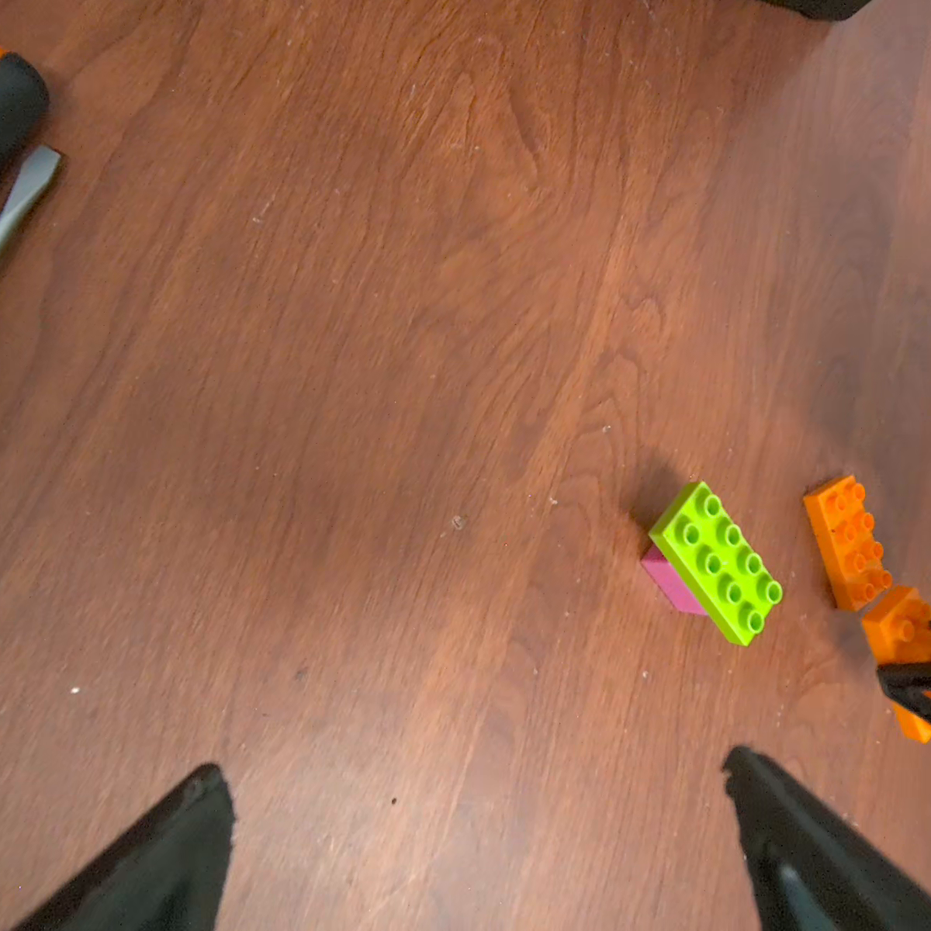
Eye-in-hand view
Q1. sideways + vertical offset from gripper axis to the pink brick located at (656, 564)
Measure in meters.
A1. 0.076m right, 0.049m down.

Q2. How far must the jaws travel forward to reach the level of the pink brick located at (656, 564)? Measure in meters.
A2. 0.130m.

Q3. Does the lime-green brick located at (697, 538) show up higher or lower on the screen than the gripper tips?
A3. Higher.

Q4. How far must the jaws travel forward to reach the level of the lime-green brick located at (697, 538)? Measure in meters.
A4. 0.125m.

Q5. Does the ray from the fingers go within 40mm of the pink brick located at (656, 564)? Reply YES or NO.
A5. NO.

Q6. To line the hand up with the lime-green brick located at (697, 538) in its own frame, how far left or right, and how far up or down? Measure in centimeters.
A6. 8.9cm right, 3.2cm down.

